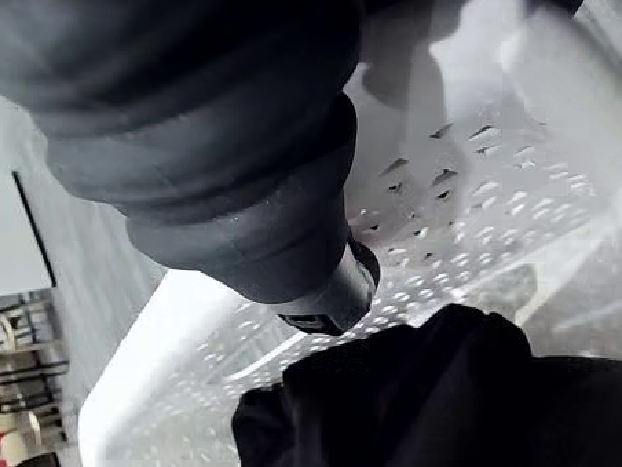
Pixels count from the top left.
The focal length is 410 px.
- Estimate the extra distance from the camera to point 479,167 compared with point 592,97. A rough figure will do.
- 30 mm
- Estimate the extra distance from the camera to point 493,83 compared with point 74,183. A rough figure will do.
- 28 mm
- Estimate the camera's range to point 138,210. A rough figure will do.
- 66 mm
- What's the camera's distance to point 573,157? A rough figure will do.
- 92 mm
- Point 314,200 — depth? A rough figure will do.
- 68 mm
